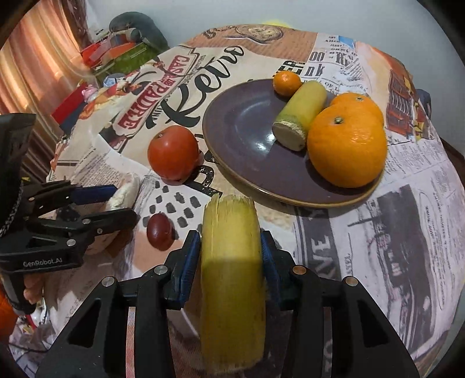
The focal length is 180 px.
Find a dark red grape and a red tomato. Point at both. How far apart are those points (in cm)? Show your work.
Dark red grape: pixel (159, 230), depth ~ 12.6 cm
Red tomato: pixel (173, 152), depth ~ 14.0 cm
Offset in the image plane ~ 6.1 cm
Depth offset = 14.0 - 12.6 = 1.4 cm
Distance = sqrt(offset in the image plane**2 + depth offset**2) = sqrt(6.1**2 + 1.4**2) = 6.3 cm
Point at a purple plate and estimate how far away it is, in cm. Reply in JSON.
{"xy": [247, 130], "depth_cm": 17.5}
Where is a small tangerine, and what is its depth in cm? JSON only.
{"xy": [286, 83], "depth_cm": 18.0}
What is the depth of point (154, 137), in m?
0.148
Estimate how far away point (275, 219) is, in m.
0.128
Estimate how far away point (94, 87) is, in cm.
60.3
